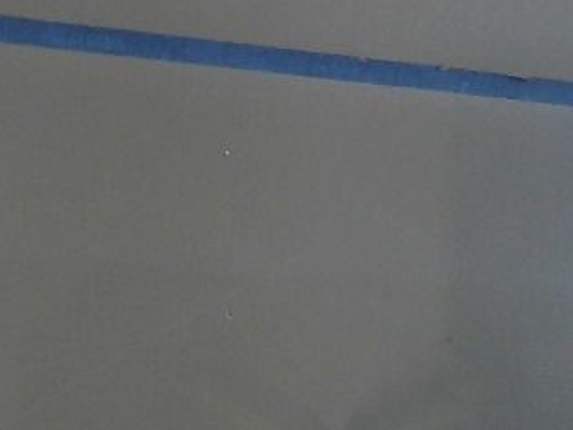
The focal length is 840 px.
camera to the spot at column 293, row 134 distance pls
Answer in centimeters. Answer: 31.9 cm.
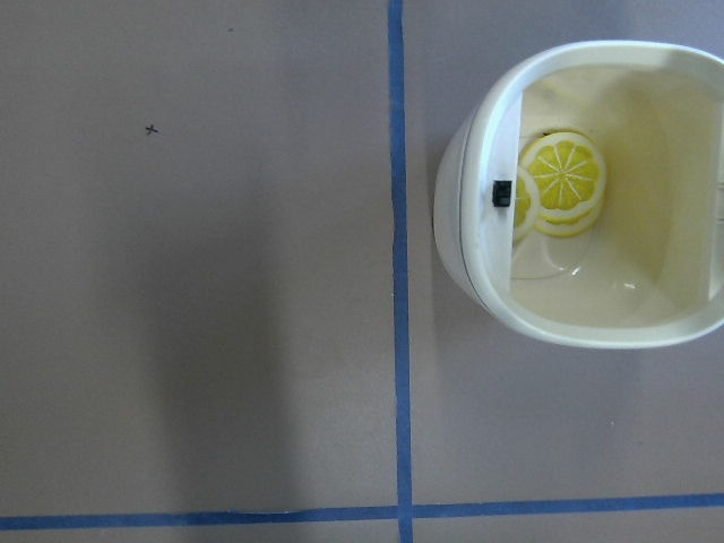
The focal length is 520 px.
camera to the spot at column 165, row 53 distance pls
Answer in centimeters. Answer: 34.8 cm.
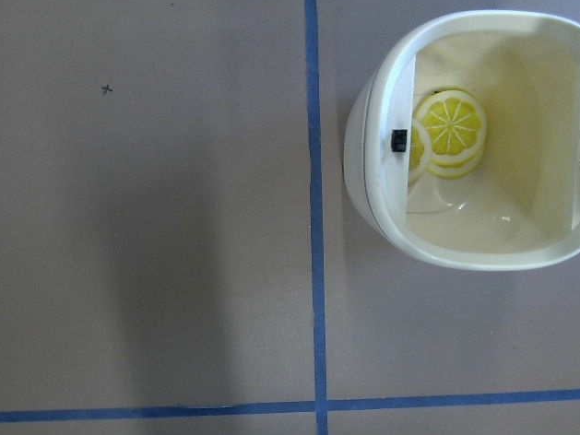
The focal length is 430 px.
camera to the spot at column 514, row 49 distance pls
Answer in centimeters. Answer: 24.9 cm.
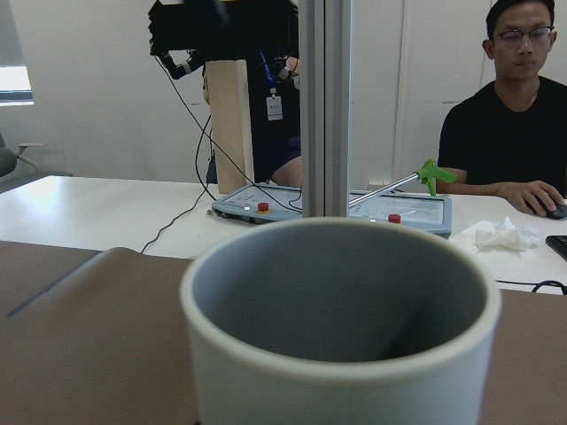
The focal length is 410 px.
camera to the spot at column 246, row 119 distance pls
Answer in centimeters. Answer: 123.2 cm.
